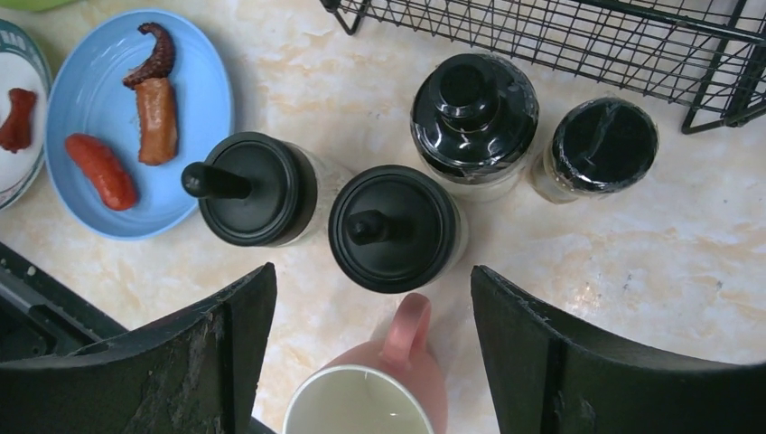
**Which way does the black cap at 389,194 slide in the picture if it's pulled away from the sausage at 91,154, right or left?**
right

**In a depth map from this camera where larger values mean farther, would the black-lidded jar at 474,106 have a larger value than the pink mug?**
no

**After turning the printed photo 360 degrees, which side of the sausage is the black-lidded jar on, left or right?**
right

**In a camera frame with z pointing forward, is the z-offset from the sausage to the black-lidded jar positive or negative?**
negative

